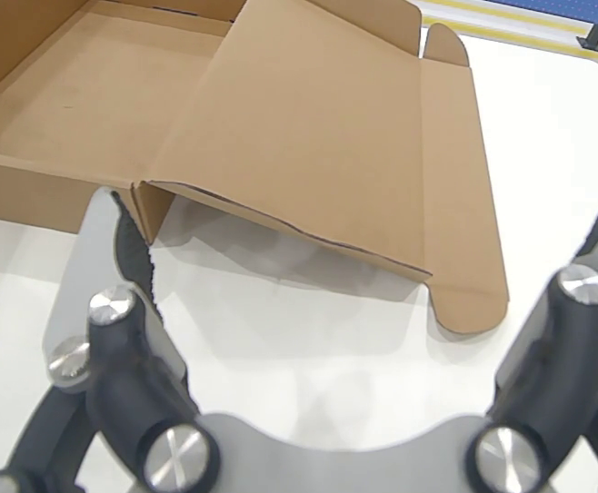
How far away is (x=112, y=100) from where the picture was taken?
0.405 m

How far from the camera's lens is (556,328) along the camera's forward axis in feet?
0.246

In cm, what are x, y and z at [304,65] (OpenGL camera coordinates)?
(0.5, 16.5, -38.4)

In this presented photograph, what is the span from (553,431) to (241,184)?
0.246 metres

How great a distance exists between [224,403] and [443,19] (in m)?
2.354

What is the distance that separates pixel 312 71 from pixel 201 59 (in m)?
0.139

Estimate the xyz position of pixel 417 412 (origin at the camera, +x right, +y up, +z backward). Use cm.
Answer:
(7.2, -10.0, -27.5)

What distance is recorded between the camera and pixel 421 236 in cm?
33.6

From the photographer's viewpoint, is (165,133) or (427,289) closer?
(427,289)

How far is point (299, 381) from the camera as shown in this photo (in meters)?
0.283

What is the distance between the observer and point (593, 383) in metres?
0.069

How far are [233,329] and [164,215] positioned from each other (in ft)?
0.336

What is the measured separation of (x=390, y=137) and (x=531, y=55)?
30.2 centimetres

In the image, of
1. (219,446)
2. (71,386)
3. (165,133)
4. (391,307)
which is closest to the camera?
(219,446)

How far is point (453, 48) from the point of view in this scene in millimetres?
478

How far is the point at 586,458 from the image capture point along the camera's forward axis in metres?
0.262

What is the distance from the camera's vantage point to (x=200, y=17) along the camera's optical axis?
1.624ft

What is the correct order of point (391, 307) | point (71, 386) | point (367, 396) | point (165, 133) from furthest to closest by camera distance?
point (165, 133) → point (391, 307) → point (367, 396) → point (71, 386)

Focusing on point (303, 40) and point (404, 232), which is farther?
point (303, 40)

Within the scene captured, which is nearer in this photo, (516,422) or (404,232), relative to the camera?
(516,422)

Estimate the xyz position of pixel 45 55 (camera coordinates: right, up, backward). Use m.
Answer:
(-0.256, 0.190, -0.434)

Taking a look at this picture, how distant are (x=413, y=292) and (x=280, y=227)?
0.372ft

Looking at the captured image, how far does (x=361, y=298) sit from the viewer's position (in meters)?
0.315
